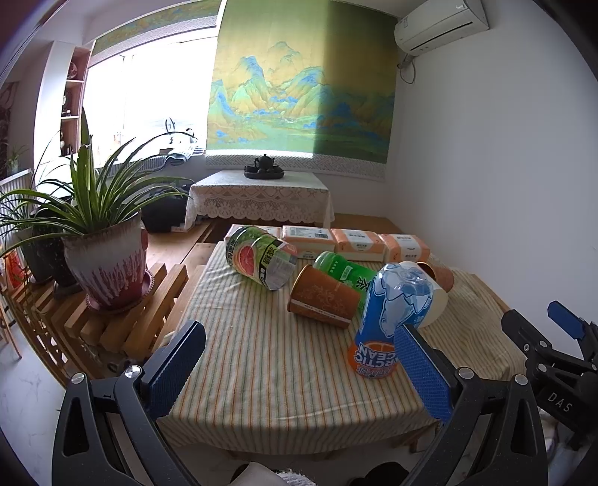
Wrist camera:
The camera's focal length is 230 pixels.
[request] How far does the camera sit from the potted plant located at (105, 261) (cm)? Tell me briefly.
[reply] The potted plant located at (105, 261) sits 23.6cm from the camera.
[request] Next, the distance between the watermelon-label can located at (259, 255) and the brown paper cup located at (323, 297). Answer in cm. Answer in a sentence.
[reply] From the watermelon-label can located at (259, 255) to the brown paper cup located at (323, 297) it is 11.9cm.
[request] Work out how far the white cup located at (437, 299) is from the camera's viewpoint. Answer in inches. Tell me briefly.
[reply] The depth of the white cup located at (437, 299) is 11.5in.
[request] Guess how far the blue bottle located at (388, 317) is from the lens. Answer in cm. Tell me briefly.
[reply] The blue bottle located at (388, 317) sits 19.6cm from the camera.
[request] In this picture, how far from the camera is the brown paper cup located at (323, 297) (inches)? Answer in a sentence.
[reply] In camera coordinates, the brown paper cup located at (323, 297) has a depth of 11.2in.
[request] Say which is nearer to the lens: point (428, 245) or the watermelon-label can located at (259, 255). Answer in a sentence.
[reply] Of point (428, 245) and the watermelon-label can located at (259, 255), nearest the camera position is the watermelon-label can located at (259, 255).
